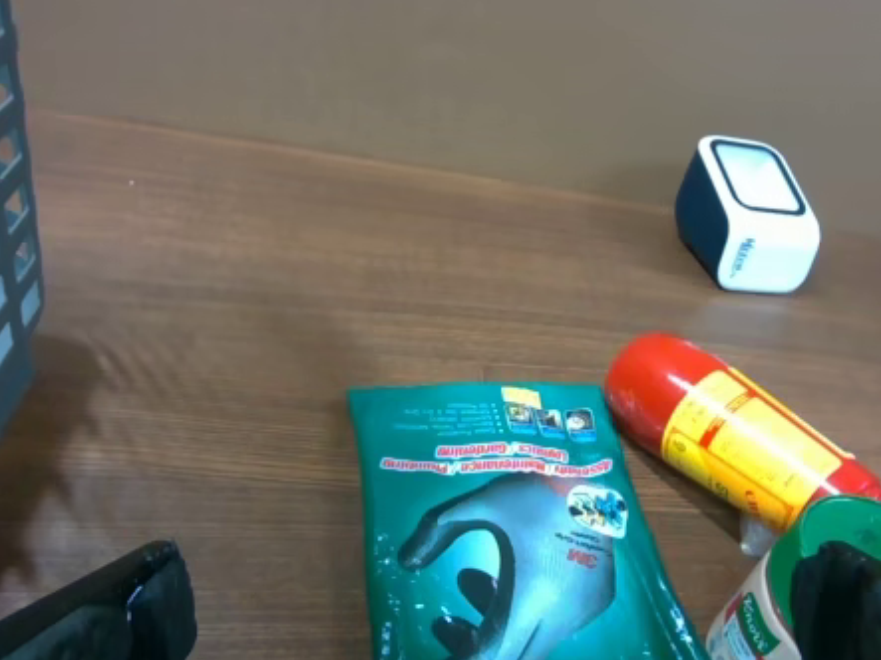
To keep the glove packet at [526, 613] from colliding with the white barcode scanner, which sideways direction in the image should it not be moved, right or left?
Right
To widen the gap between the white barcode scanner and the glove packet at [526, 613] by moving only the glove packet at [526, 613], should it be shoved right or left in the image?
Left
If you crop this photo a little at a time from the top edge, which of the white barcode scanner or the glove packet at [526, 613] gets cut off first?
The white barcode scanner
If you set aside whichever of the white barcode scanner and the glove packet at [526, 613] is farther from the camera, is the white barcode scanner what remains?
No
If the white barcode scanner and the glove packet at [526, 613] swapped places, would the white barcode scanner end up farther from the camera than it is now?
No
